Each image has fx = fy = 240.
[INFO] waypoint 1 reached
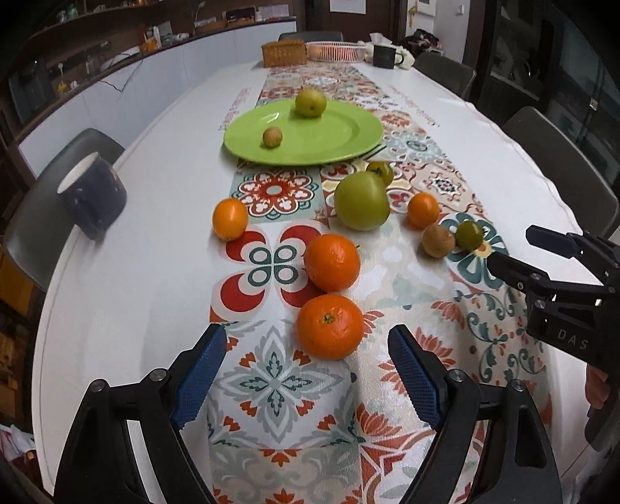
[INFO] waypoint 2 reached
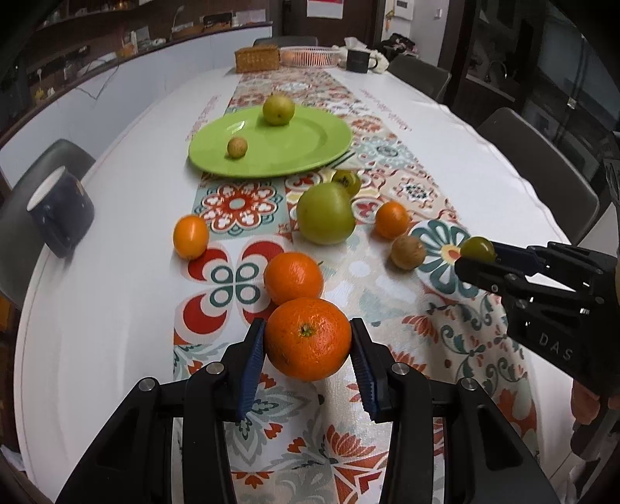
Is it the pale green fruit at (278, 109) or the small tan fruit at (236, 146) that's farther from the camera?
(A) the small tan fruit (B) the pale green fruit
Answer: B
